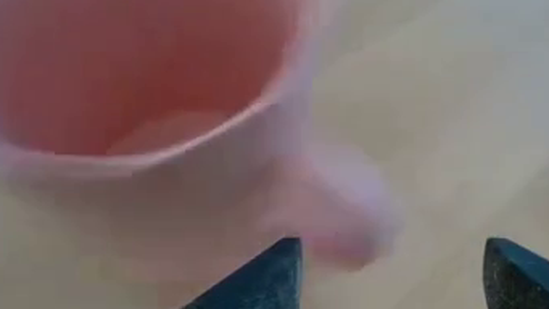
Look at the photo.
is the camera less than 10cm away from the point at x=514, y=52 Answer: no
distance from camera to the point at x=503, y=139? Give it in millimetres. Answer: 212mm
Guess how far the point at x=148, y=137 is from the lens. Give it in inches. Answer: 8.1in
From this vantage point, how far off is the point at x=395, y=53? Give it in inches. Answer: 9.3in
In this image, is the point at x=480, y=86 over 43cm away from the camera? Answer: no
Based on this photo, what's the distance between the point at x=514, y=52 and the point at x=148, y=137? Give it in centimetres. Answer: 17.0cm
